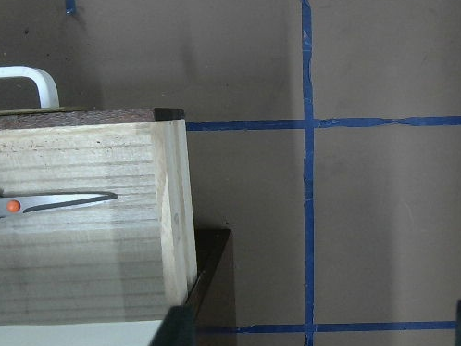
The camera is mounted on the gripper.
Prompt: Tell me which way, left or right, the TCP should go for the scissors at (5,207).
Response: left

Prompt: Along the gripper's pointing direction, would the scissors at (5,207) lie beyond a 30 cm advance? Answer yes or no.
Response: no

